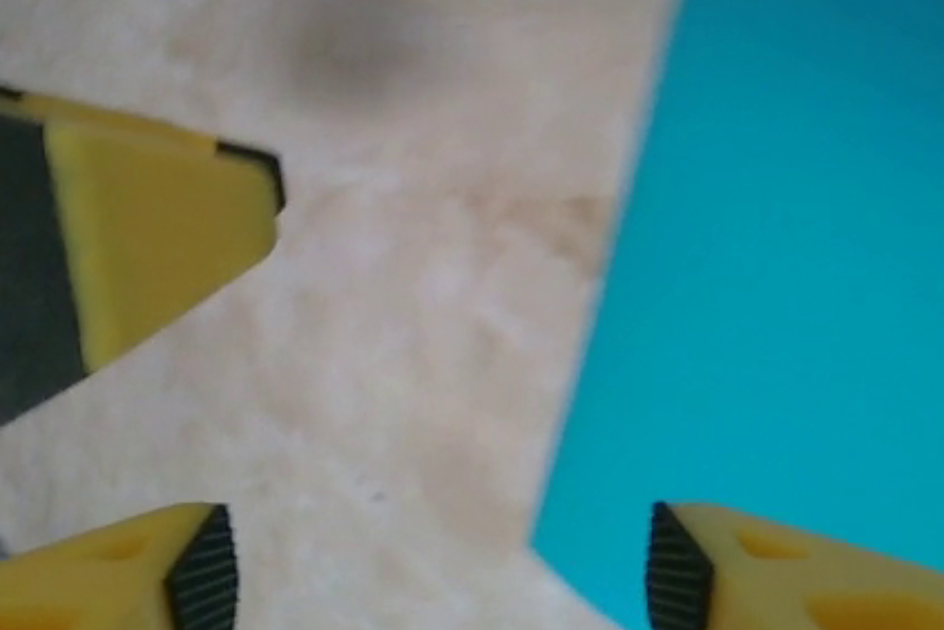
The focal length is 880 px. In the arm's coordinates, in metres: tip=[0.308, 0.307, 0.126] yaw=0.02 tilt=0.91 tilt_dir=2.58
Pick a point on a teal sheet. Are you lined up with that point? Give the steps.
Teal sheet: at (880, 275)
Going straight down, the gripper lands at: (863, 391)
Offset right in the picture ~ 0.003 m
Offset up in the picture ~ 0.023 m
Picture right, in the arm's axes = (cos(yaw), sin(yaw)) = (cos(0.02), sin(0.02)) = (1.000, 0.020)
Picture up, in the arm's axes = (-sin(yaw), cos(yaw)) = (-0.020, 1.000)
Move = offset right * picture right + offset up * picture up = 0.003 * (1.000, 0.020) + 0.023 * (-0.020, 1.000) = (0.003, 0.023) m
New position = tip + move = (0.308, 0.307) + (0.003, 0.023) = (0.311, 0.330) m
Distance to move = sqrt(0.003**2 + 0.023**2) = 0.023 m
Lined up (within 0.02 m)? 0.023 >= 0.02, so no
